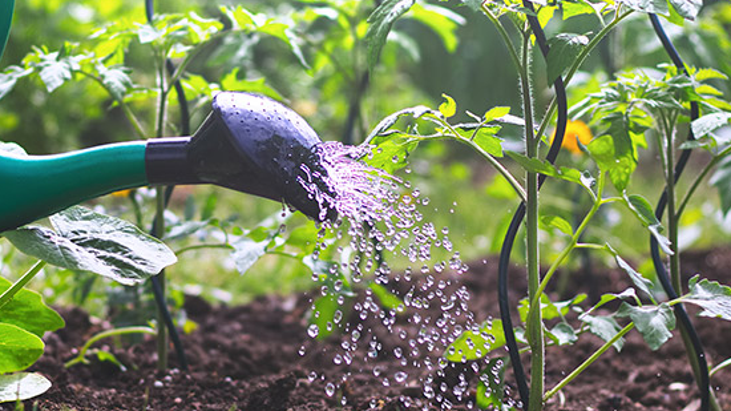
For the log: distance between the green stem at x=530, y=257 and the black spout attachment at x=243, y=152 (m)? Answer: Roughly 0.221 metres in a straight line.
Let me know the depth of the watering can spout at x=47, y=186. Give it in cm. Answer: Estimated at 103.3 centimetres.
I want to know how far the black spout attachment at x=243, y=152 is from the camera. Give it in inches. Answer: 39.0 inches, roughly.
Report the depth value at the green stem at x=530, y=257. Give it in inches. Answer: About 41.1 inches.
